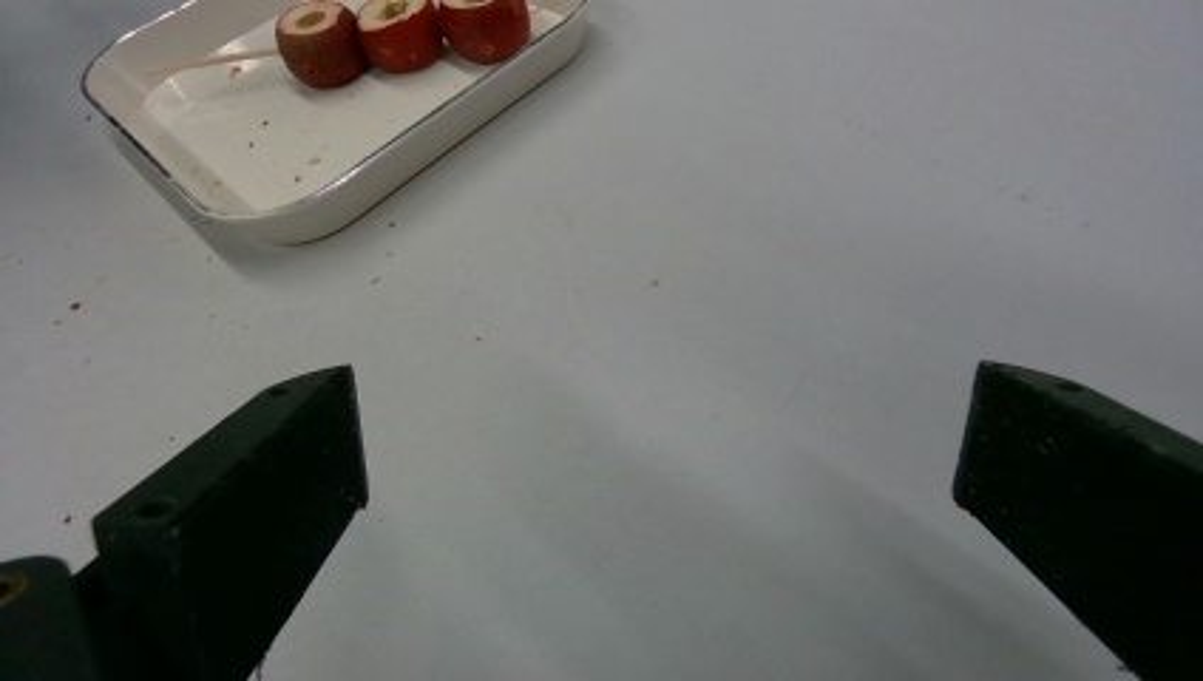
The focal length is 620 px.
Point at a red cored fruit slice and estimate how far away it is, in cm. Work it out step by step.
Location: (495, 35)
Opposite edges: (444, 32), (529, 32)
Apparent size = 529 - 444 = 85 px
Actual size ≈ 2.9 cm
Depth = focal length × actual size / apparent size = 620 × 2.9 / 85 = 21.2 cm
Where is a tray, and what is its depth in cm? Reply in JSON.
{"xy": [273, 157], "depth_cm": 20.4}
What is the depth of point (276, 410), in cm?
7.6
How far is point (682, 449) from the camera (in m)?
0.131
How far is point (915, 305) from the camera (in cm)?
14.2
